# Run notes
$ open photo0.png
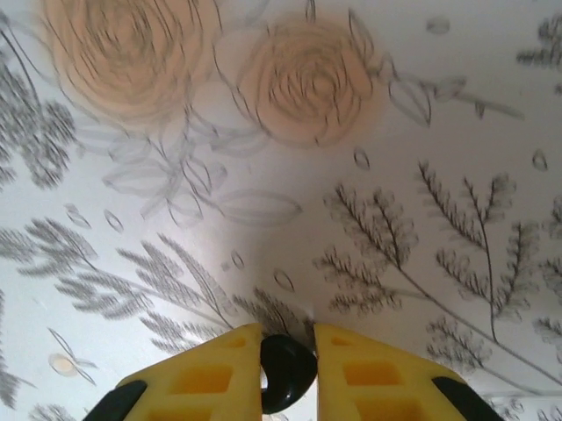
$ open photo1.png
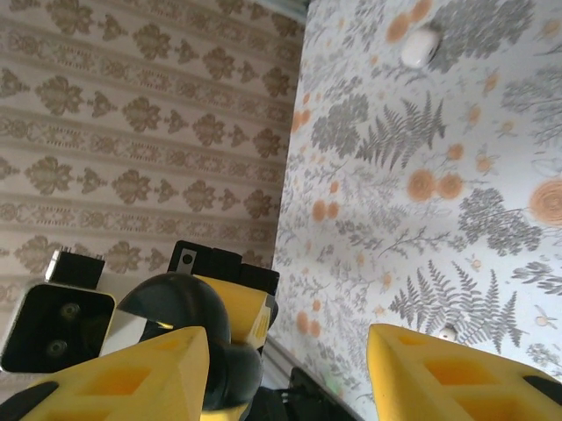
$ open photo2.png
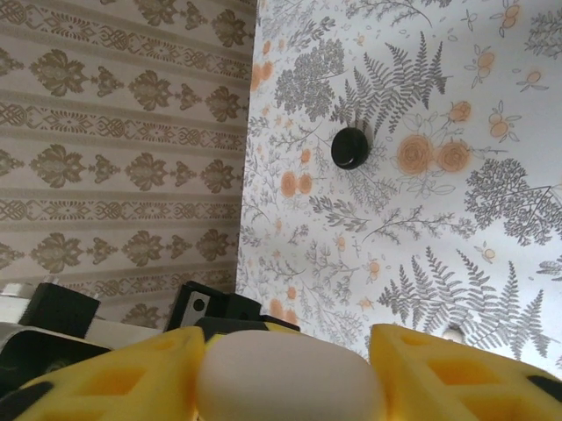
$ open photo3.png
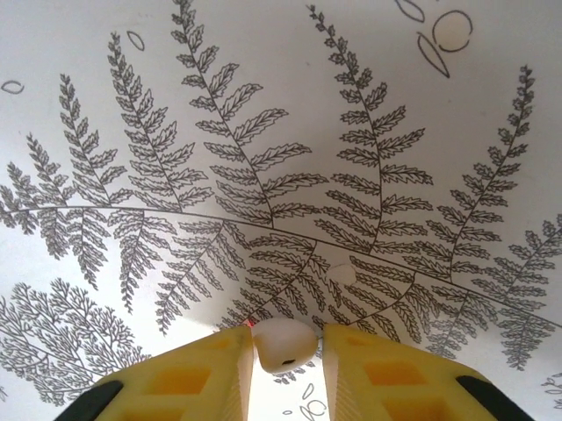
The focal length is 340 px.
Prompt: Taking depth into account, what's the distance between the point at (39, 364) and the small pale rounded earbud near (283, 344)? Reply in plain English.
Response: Just about 97 mm.

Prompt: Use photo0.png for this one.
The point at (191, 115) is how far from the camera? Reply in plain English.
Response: Its depth is about 79 mm.

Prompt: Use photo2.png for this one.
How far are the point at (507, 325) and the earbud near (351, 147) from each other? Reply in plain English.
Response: 225 mm or so.

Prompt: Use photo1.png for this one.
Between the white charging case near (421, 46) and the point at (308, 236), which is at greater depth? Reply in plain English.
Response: The point at (308, 236) is deeper.

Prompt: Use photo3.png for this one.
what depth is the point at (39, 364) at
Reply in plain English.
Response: Approximately 124 mm.

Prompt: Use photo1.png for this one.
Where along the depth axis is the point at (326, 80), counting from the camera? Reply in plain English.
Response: Roughly 637 mm from the viewpoint.

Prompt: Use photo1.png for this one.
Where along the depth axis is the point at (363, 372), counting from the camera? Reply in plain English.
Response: That's 472 mm.

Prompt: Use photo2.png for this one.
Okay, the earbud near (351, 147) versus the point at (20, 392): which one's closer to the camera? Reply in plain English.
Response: The point at (20, 392), I think.

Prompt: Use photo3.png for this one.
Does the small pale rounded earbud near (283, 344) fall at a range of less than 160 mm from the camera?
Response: Yes

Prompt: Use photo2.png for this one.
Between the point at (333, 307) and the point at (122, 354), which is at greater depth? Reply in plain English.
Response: The point at (333, 307) is further.

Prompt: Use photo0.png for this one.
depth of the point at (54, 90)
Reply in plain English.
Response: It's about 81 mm away.

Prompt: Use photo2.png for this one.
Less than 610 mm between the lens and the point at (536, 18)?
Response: Yes

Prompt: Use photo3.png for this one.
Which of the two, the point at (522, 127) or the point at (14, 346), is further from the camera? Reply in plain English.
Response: That's the point at (14, 346).

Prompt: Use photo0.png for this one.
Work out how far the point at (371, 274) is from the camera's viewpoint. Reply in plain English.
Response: 87 mm or so.

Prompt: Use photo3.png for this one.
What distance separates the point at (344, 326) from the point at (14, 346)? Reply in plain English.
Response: My estimate is 121 mm.

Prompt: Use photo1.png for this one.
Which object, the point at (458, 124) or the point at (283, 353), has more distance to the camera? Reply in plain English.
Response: I think the point at (283, 353).

